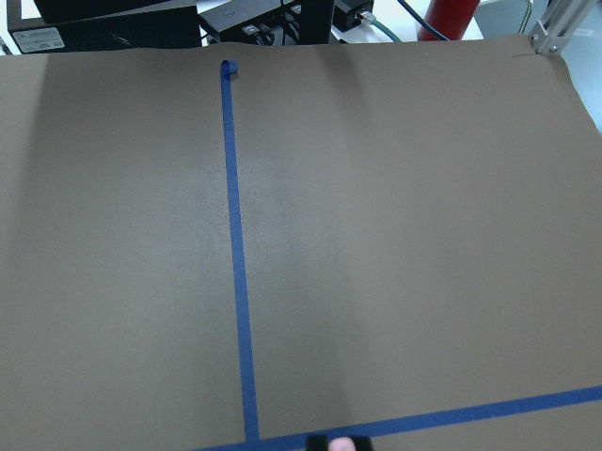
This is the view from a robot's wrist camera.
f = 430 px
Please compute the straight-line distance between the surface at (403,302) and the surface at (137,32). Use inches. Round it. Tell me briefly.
Straight-line distance, the surface at (403,302) to the surface at (137,32): 19in.
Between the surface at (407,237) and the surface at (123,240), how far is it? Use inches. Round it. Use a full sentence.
The vector from the surface at (123,240) to the surface at (407,237) has a length of 10in.
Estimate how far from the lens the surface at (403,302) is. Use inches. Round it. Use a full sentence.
The range from the camera to the surface at (403,302) is 14in.
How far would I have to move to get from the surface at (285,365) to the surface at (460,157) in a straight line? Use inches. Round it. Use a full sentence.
Between the surface at (285,365) and the surface at (460,157), the distance is 11in.
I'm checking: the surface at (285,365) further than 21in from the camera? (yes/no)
no
